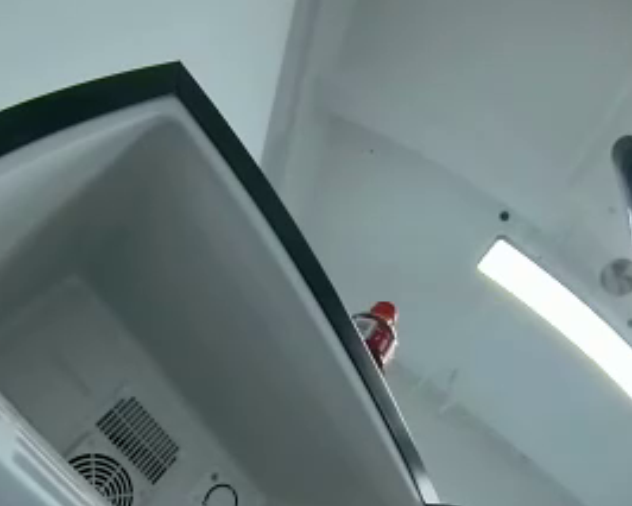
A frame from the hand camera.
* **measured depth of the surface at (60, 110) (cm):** 13.1
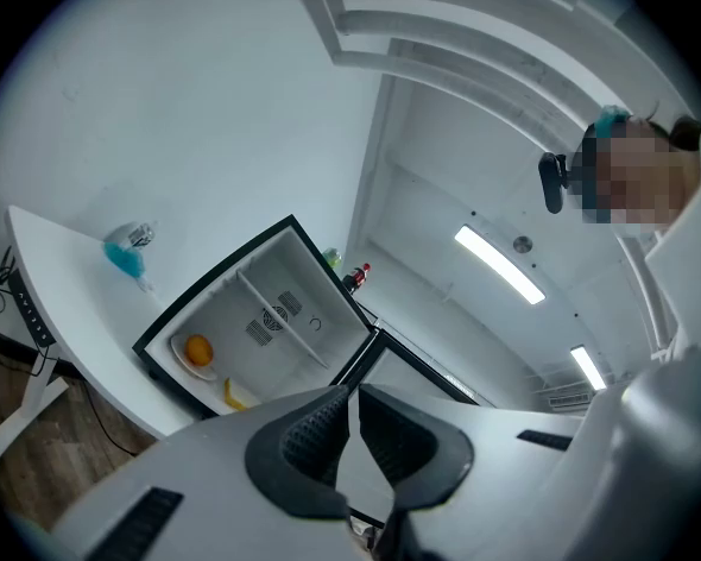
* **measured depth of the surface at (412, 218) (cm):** 235.0
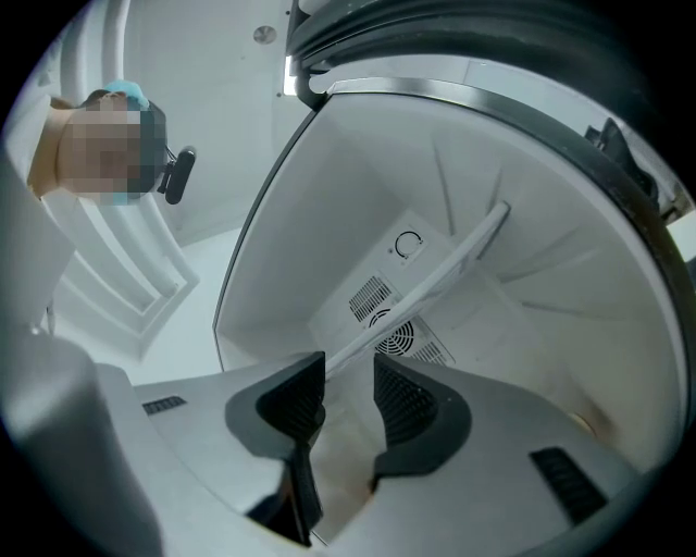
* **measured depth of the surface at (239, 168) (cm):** 140.6
